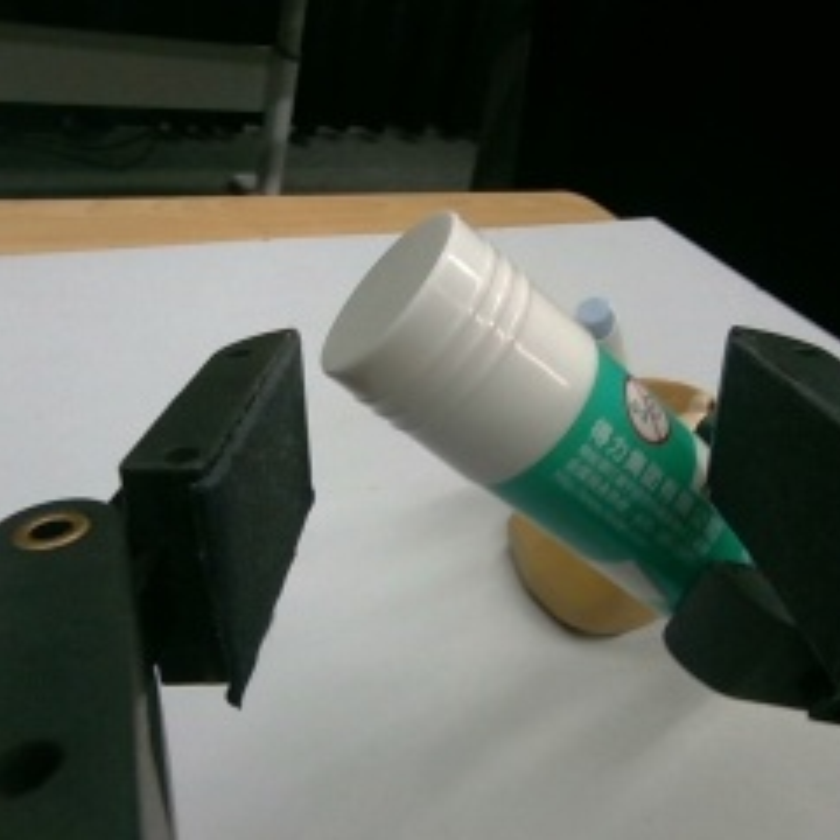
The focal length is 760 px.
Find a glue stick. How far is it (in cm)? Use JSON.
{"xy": [456, 348], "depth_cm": 8.4}
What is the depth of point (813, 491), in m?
0.083
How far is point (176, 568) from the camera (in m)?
0.077
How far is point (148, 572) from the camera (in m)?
0.076
